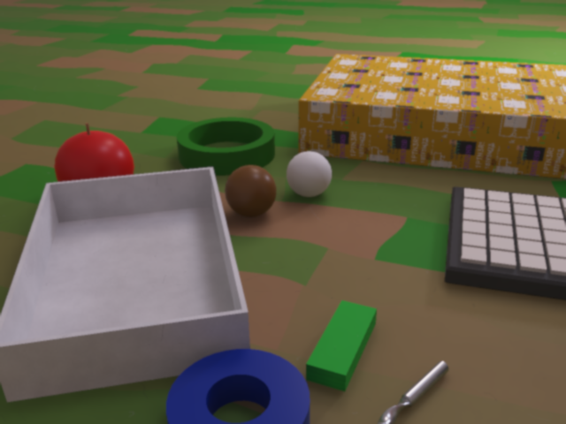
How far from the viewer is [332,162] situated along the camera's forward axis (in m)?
0.587

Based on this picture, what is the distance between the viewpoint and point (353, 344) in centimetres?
33.2

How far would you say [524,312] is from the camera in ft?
1.228

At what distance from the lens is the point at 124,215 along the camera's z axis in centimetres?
49.0

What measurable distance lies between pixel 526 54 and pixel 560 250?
651mm

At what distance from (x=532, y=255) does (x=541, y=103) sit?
0.711 ft

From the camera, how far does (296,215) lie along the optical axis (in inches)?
19.31

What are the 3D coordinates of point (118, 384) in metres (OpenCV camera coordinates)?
(-0.091, 0.096, 0.324)

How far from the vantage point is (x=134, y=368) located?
0.321 metres

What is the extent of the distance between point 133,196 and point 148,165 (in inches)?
4.30

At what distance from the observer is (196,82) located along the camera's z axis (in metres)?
0.843

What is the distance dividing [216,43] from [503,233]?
2.505ft

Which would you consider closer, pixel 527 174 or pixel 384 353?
pixel 384 353

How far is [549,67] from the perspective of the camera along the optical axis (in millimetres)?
666

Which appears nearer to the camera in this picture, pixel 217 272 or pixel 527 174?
pixel 217 272

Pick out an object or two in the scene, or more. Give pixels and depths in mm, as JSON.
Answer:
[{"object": "ball", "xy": [309, 174], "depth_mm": 496}, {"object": "tray", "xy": [118, 280], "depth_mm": 407}]

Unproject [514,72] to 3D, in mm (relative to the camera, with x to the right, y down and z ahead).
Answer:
(256, -154, 650)
